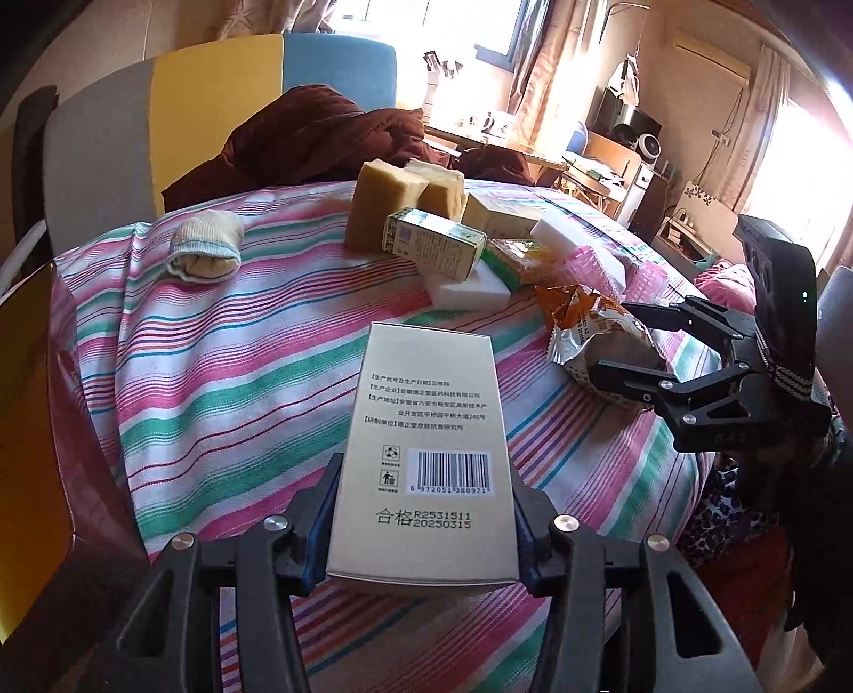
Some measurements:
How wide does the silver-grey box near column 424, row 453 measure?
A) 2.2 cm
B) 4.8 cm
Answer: B
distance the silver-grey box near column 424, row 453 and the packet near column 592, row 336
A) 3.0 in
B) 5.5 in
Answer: B
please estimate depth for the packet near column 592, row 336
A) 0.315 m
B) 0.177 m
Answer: B
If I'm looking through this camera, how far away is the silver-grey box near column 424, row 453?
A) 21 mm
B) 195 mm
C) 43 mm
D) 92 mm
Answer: D
